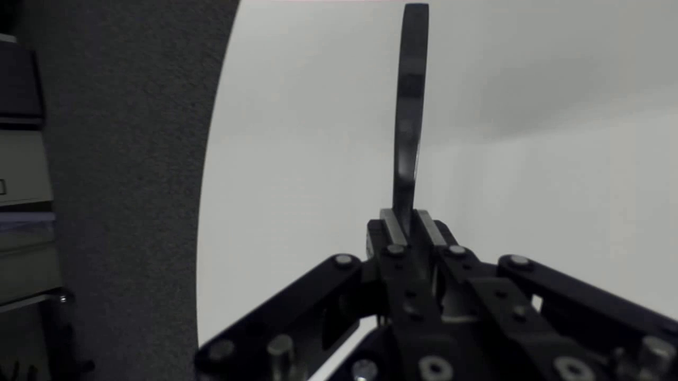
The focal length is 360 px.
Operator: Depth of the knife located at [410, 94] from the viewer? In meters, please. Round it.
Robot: 0.15 m
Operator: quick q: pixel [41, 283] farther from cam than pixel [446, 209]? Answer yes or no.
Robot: yes
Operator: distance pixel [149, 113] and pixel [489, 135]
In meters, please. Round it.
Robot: 1.80 m
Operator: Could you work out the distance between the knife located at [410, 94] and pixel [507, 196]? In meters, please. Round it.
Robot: 0.09 m
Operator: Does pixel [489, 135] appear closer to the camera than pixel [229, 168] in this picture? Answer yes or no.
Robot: yes
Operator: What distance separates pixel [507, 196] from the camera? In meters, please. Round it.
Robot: 0.19 m
